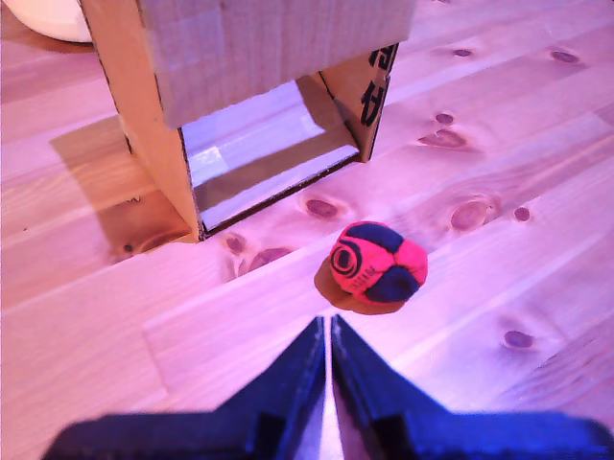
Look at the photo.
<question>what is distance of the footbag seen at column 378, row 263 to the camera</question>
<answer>24.2 cm.</answer>
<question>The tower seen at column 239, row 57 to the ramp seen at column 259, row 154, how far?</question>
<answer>11.5 cm.</answer>
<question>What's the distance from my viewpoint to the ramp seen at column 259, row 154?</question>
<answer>31.0 cm.</answer>
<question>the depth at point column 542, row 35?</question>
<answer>46.3 cm.</answer>
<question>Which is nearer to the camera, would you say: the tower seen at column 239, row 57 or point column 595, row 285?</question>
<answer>The tower seen at column 239, row 57.</answer>
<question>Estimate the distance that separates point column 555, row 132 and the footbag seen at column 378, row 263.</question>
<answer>24.4 cm.</answer>
